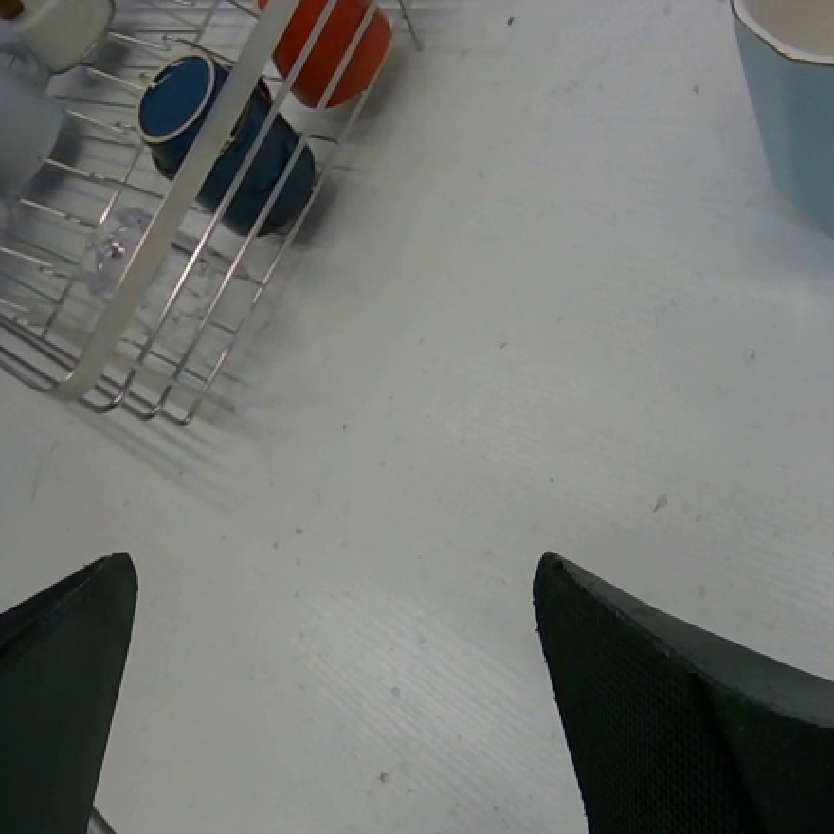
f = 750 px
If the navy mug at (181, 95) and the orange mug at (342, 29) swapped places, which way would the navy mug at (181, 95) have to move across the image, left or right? Right
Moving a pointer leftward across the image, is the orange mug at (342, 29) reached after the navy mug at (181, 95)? No
